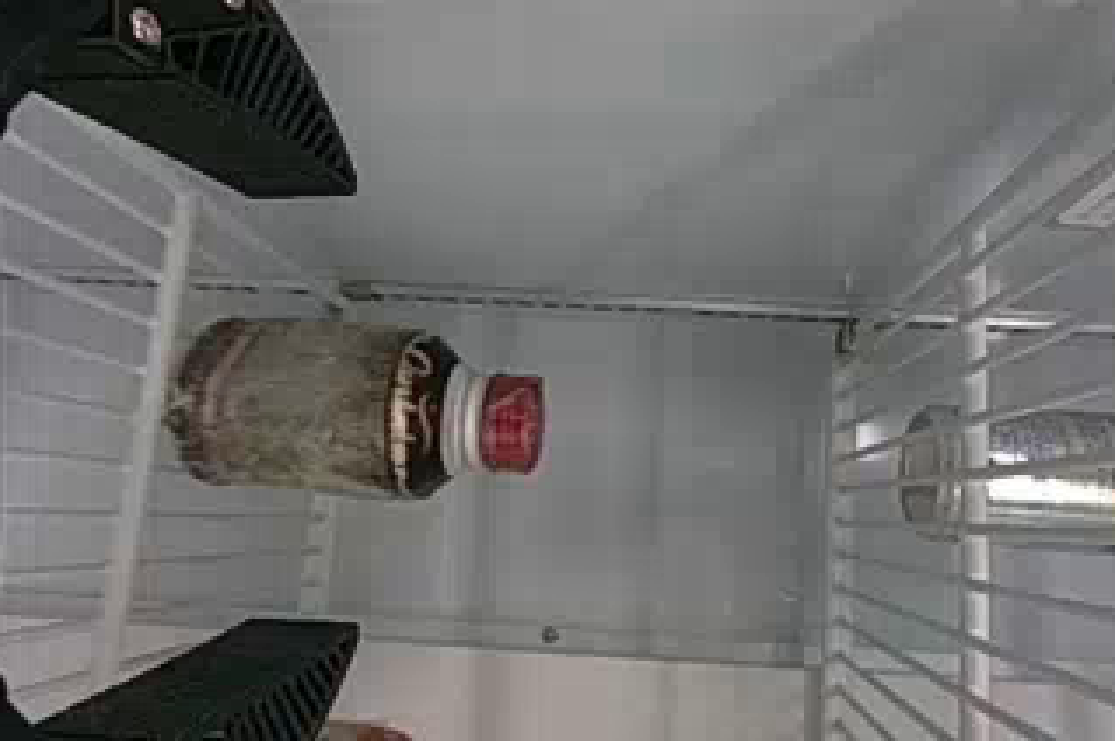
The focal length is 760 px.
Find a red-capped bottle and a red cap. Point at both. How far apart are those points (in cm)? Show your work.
Red-capped bottle: at (330, 407), depth ≈ 26.1 cm
Red cap: at (512, 435), depth ≈ 27.7 cm
Gap in the image plane ≈ 6.1 cm
Depth gap = 27.7 − 26.1 = 1.6 cm
Total distance = √(gap in the image plane² + depth gap²) = √(6.1² + 1.6²) = 6.3 cm
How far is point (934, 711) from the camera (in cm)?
39.0
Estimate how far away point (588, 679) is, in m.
0.405
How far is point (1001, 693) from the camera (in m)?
0.402
